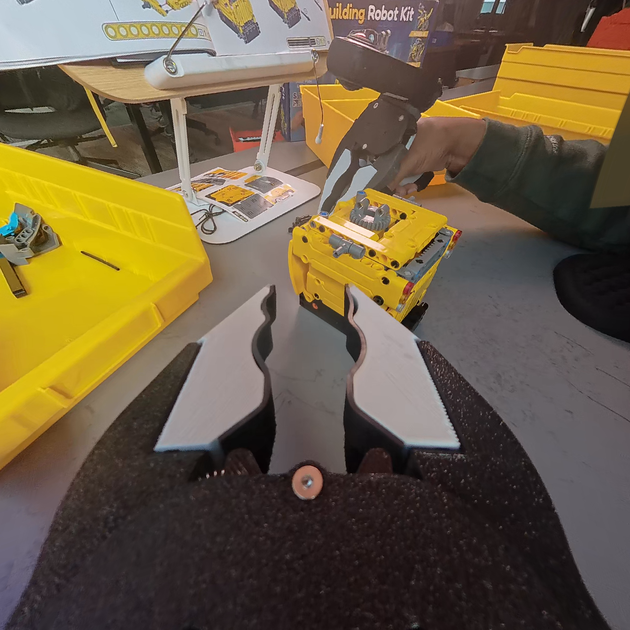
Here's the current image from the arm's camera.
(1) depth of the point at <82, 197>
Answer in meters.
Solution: About 0.255 meters from the camera.
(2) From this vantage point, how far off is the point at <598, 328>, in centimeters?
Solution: I'd say 25.9 centimeters.
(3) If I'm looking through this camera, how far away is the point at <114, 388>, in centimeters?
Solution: 20.6 centimeters or so.
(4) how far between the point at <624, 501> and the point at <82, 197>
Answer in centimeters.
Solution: That's roughly 48.6 centimeters.
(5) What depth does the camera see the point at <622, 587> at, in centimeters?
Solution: I'd estimate 14.1 centimeters.
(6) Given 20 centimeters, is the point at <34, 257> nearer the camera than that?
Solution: No.
